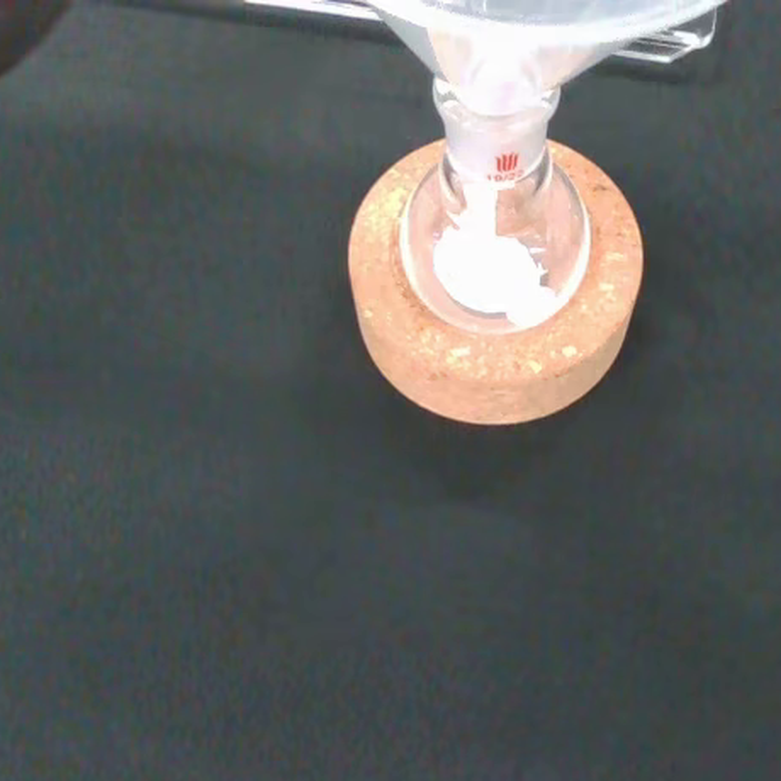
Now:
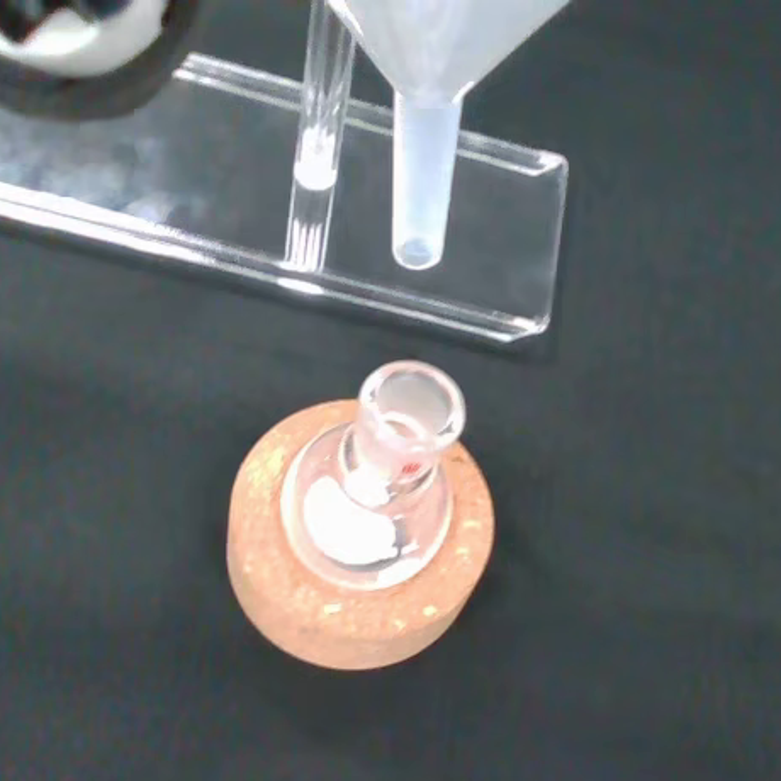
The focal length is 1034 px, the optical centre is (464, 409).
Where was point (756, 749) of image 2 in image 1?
out of view
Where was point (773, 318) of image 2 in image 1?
out of view
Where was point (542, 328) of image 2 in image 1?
[706, 41]
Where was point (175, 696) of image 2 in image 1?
[313, 453]
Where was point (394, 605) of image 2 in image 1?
[529, 346]
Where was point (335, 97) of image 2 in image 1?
out of view
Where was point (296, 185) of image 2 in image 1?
out of view
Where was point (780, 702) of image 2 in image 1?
out of view
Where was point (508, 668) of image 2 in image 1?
[669, 418]
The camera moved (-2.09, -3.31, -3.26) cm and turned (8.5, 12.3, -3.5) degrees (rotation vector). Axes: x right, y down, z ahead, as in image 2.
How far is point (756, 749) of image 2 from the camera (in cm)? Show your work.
In image 1: out of view, so can't triangulate
Estimated depth ≈ 32.8 cm
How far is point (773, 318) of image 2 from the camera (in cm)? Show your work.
In image 1: out of view, so can't triangulate
Estimated depth ≈ 42.8 cm
